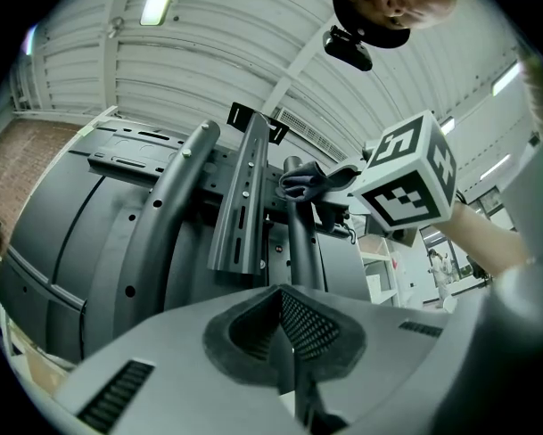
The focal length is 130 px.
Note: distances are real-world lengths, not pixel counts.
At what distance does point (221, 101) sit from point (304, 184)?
5.674 feet

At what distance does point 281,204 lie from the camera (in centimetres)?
28.0

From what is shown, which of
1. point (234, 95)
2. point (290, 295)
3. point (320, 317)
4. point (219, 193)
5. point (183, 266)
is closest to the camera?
point (320, 317)

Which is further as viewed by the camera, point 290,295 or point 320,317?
point 290,295

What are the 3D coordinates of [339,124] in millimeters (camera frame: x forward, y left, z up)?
(1358, -825, 1158)

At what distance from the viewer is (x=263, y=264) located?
24.8 cm

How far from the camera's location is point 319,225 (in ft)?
1.019

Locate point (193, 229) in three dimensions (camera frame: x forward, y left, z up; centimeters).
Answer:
(22.4, 13.9, -2.1)

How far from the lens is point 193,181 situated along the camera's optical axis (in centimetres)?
17.5

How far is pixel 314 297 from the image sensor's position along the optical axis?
0.084m

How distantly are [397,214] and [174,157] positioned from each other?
10.79 inches

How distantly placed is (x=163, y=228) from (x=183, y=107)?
197.2 cm

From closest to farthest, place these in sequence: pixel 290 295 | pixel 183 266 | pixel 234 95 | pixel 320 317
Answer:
pixel 320 317 < pixel 290 295 < pixel 183 266 < pixel 234 95

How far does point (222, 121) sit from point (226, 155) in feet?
5.289

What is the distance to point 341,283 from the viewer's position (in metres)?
0.357

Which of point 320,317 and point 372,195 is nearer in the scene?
point 320,317

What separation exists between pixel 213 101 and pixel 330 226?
1816 mm

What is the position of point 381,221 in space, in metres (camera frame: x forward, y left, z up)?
(0.110, -0.108, -0.004)

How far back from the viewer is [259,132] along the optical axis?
0.384 m

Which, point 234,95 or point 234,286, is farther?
point 234,95

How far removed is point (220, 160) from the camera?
263 millimetres

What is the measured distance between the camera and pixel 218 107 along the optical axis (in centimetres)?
125.8

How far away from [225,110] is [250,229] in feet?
5.704
